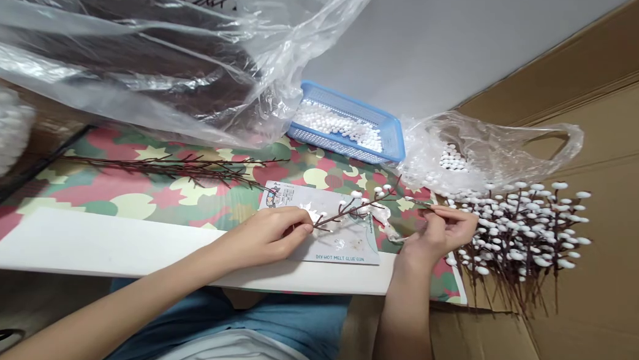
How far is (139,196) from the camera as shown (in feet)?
0.746

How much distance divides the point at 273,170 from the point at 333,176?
118mm

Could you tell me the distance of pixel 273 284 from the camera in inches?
9.54

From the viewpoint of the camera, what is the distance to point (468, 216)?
251 mm

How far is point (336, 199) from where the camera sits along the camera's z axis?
33.8 centimetres

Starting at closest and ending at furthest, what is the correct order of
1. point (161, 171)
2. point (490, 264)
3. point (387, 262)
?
point (161, 171)
point (387, 262)
point (490, 264)

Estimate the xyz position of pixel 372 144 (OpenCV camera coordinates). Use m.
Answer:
(0.124, -0.111, 0.457)

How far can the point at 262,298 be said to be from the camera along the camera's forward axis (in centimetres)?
42.2

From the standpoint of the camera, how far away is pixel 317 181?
0.348 meters

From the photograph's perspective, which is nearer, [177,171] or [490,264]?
[177,171]

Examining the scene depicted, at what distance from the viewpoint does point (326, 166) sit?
1.243ft

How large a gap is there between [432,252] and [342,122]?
37.0cm

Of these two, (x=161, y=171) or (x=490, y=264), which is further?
(x=490, y=264)

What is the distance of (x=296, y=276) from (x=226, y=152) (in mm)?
264

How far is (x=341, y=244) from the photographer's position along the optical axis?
0.296 metres

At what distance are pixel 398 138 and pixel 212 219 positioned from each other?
1.389 ft

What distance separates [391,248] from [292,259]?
18.0cm

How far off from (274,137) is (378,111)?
1.101 feet

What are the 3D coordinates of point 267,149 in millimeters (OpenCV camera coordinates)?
(-94, -73, 336)

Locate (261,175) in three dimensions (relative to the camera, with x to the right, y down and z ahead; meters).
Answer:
(-0.096, -0.010, 0.307)

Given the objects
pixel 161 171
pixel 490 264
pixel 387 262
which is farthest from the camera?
pixel 490 264

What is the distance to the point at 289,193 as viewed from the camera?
12.03 inches

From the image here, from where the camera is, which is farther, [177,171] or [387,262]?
[387,262]
